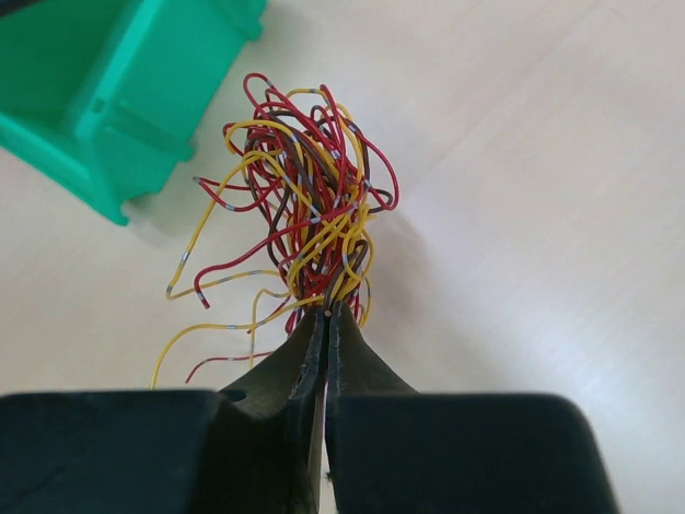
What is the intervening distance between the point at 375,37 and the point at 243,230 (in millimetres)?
139

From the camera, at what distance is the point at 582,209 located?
218mm

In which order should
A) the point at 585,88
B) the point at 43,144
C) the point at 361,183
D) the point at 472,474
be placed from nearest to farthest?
1. the point at 472,474
2. the point at 361,183
3. the point at 585,88
4. the point at 43,144

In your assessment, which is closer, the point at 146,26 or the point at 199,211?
the point at 146,26

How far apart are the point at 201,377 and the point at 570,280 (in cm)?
21.3

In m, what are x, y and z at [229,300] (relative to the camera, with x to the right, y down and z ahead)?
(-0.068, 0.026, 0.259)

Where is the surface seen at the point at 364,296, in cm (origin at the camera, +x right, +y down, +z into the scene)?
(1.2, 2.2, 24.0)

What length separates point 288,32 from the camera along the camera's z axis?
27.0cm

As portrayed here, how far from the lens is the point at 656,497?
0.198m

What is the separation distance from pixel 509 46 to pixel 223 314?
0.732 ft

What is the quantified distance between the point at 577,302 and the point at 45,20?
13.33 inches

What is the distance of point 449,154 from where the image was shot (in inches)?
9.36

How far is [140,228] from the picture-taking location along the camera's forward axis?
28.0 cm

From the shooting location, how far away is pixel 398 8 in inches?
10.00

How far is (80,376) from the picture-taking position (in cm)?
27.9

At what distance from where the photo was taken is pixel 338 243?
0.502 feet

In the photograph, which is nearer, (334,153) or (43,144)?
(334,153)

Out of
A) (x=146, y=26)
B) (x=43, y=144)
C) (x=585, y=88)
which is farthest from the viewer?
(x=43, y=144)

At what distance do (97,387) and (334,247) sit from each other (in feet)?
0.704

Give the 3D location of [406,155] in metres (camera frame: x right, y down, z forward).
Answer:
(0.036, -0.057, 0.244)

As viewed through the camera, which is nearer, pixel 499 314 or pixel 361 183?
pixel 361 183

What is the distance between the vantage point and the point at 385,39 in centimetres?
25.4

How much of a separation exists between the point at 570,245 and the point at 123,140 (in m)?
0.233
